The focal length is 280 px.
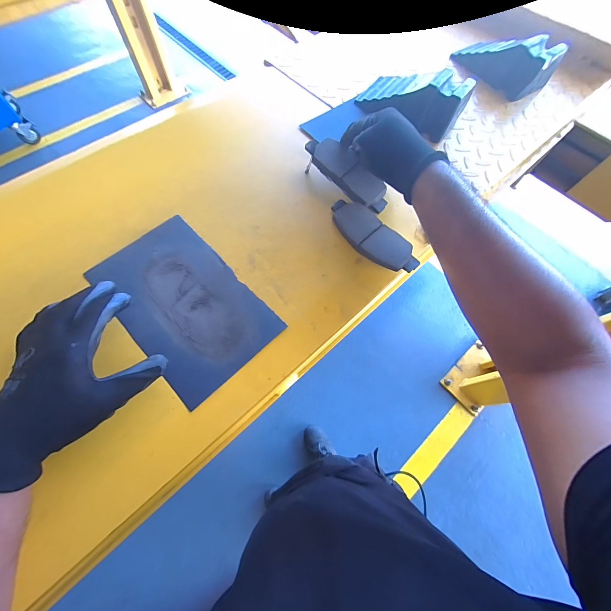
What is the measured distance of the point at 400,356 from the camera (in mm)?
1452

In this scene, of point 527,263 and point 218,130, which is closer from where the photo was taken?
point 527,263

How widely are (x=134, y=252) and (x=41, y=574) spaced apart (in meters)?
0.333

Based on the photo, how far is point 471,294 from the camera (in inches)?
11.69

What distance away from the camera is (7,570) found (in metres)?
0.221

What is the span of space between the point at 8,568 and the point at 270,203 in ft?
1.465

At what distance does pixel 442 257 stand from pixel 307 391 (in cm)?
115.4

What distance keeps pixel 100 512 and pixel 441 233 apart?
17.30 inches

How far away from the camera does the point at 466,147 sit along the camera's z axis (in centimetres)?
48.4

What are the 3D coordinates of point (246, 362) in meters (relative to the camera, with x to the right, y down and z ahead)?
(-0.068, 0.065, 0.325)

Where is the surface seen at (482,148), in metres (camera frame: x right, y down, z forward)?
(0.306, -0.271, 0.491)

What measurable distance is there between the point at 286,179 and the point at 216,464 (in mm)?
1216

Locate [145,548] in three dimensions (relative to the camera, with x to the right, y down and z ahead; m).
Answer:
(-0.636, 0.966, 1.130)

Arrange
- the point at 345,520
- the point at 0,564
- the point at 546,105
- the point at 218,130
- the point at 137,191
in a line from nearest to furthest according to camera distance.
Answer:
1. the point at 0,564
2. the point at 345,520
3. the point at 137,191
4. the point at 218,130
5. the point at 546,105

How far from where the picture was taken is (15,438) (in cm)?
23.1

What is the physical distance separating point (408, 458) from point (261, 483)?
2.187ft

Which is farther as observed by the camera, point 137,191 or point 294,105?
point 294,105

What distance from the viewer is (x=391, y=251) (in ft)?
1.230

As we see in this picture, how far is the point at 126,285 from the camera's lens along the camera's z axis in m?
0.356

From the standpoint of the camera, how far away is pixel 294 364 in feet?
1.103

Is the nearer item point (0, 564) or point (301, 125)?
point (0, 564)

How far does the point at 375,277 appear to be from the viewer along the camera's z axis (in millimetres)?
380

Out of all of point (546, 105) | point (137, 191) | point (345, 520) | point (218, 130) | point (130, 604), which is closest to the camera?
point (345, 520)
